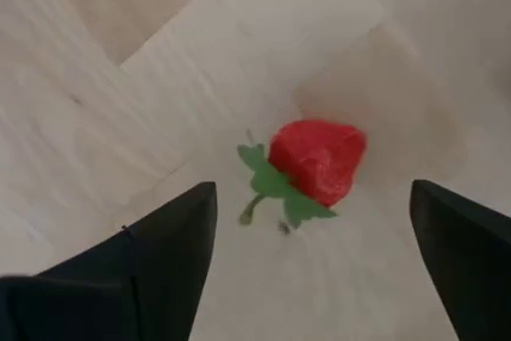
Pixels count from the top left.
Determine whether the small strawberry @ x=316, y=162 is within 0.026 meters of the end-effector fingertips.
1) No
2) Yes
2
